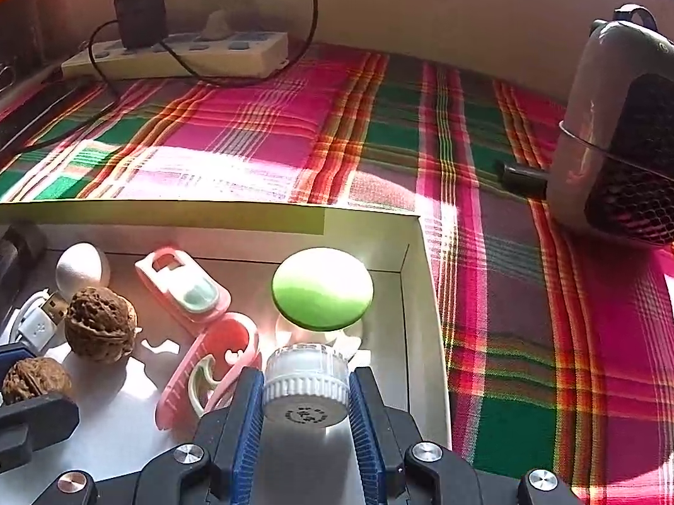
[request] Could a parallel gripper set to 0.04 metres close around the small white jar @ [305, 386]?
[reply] Yes
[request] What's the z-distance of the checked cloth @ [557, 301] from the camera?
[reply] 16.6 centimetres
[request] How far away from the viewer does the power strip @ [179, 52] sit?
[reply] 31.1 centimetres
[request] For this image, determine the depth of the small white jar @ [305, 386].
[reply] 10.7 centimetres
